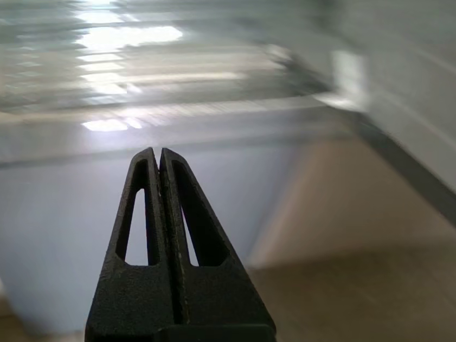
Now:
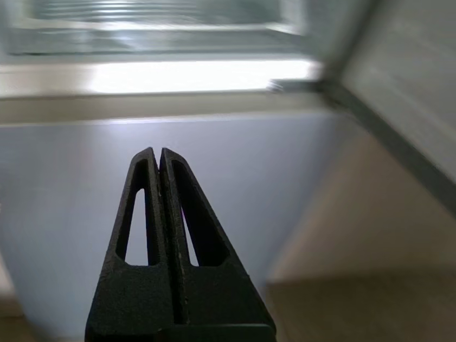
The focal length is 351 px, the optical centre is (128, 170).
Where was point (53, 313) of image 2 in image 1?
[43, 309]
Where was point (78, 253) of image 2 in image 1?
[65, 247]
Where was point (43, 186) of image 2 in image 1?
[27, 181]
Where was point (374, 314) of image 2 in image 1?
[353, 294]
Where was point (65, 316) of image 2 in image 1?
[55, 311]
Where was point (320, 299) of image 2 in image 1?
[302, 283]
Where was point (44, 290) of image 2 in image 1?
[33, 286]
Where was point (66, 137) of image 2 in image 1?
[48, 132]
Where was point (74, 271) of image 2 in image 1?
[61, 265]
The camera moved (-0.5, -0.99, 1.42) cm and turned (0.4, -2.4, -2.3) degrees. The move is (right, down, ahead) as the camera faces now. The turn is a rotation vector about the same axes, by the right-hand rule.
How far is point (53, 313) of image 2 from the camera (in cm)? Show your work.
In image 1: (43, 309)
Lens distortion: small
Corrected for the turn = (43, 309) rotated by (-0.4, 2.4, 2.3) degrees = (53, 307)
Disparity in y = 307 − 313 = -6 px, too small to triangulate
Depth by eye ≈ 90.9 cm
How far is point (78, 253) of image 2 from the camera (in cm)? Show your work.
In image 1: (65, 247)
Lens distortion: small
Corrected for the turn = (65, 247) rotated by (-0.4, 2.4, 2.3) degrees = (77, 247)
Disparity in y = 247 − 253 = -6 px, too small to triangulate
Depth by eye ≈ 72.7 cm
